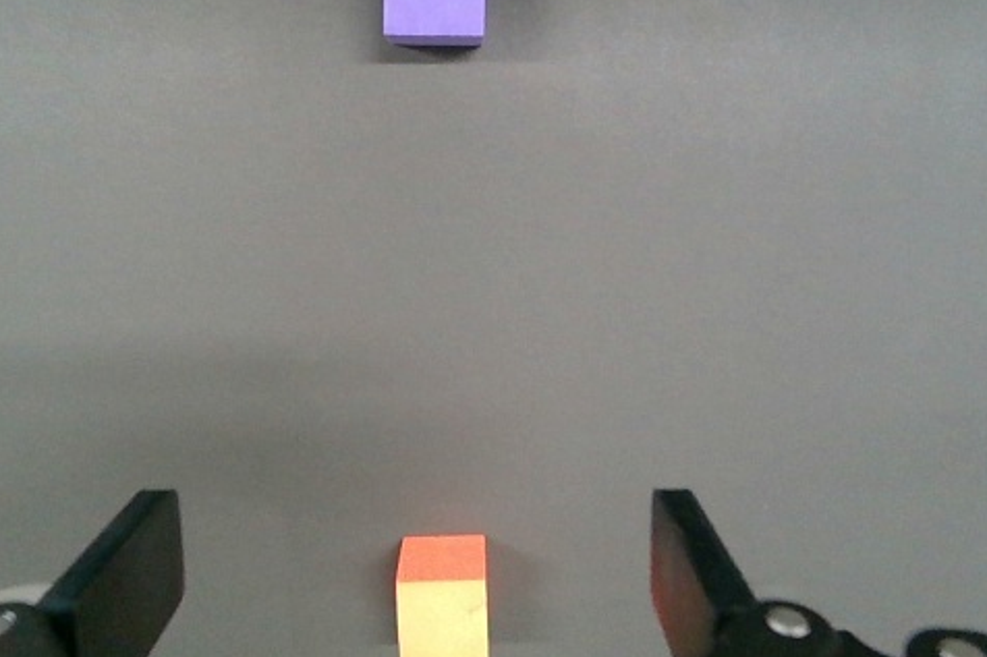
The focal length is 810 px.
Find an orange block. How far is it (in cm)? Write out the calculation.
Position in the image: (440, 568)
Edge pixels: (397, 601), (486, 601)
Span in pixels = 486 - 397 = 89 px
Physical span ≈ 6.0 cm
Distance = focal length × physical span / span in pixels = 810 × 6.0 / 89 = 54.6 cm
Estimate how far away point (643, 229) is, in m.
0.55
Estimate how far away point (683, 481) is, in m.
0.57
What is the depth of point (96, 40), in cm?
54.0
